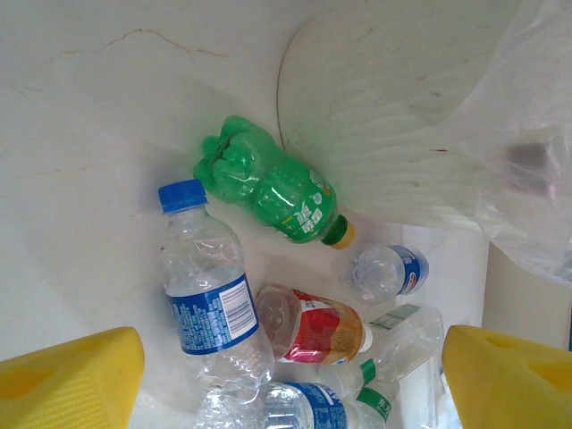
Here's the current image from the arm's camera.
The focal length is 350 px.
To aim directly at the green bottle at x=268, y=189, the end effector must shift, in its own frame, down.
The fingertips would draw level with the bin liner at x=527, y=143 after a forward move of 0.08 m.
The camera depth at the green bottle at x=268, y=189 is 0.25 m.
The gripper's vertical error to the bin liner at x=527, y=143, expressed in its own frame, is 0.03 m up.
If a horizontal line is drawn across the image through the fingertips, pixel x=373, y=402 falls below it.
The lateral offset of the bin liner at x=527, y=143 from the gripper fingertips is 0.10 m right.
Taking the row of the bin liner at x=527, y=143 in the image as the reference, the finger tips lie below it.
